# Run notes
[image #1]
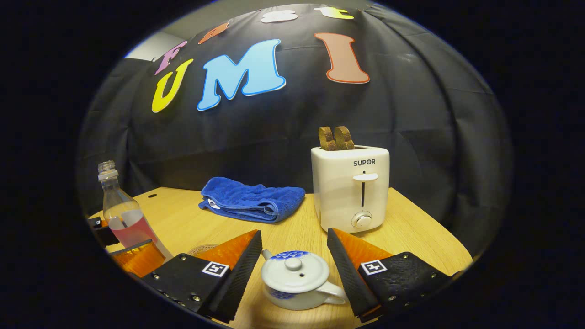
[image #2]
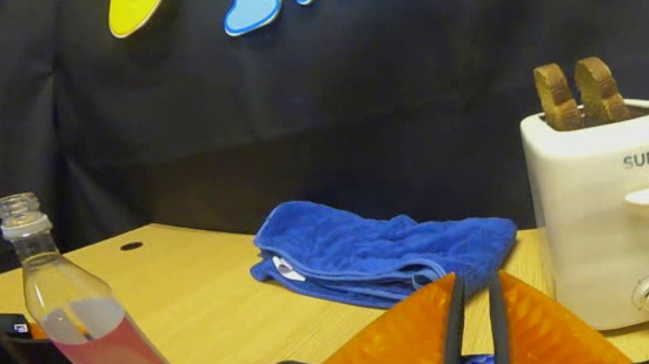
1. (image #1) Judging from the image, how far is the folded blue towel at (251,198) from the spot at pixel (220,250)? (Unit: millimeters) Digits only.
272
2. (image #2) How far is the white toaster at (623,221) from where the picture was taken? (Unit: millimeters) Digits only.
154
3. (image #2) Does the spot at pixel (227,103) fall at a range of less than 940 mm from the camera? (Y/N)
Y
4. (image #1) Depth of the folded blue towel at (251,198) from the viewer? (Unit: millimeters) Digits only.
358
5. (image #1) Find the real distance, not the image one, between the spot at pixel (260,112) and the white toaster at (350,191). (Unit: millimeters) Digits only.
357
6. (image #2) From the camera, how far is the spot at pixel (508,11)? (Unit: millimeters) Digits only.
336
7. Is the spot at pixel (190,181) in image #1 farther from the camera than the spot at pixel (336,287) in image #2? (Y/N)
Y
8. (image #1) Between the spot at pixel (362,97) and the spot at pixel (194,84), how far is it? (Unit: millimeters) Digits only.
628
